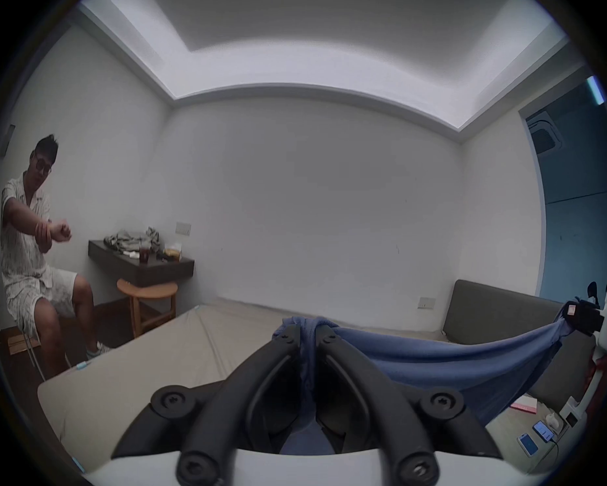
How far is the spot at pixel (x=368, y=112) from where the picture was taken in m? ~1.36 metres
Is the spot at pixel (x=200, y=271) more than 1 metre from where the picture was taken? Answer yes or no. Yes
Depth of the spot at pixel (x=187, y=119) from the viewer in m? ~1.47 metres
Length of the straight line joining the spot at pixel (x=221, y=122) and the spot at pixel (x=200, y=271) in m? ~1.40 metres
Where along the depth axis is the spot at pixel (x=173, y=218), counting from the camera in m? ~1.45 metres
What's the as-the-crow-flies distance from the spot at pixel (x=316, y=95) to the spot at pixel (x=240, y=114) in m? ~0.73 metres
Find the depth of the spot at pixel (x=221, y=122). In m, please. ~1.44 metres
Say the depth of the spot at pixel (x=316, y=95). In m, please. ~1.33 metres
